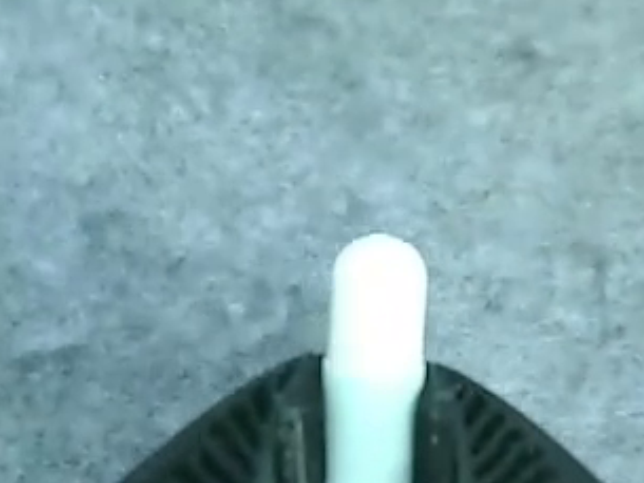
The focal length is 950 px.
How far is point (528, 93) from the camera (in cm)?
16.4
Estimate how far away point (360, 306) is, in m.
0.13
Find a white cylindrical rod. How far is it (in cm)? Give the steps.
Location: (376, 323)
Endpoints: (327, 473), (411, 477)
Apparent span = √((411 - 327)² + (477 - 473)²) = 84 px
Actual span ≈ 1.2 cm
Depth = focal length · actual span / apparent span = 950 · 1.2 / 84 = 13.6 cm
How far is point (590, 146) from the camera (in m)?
0.17
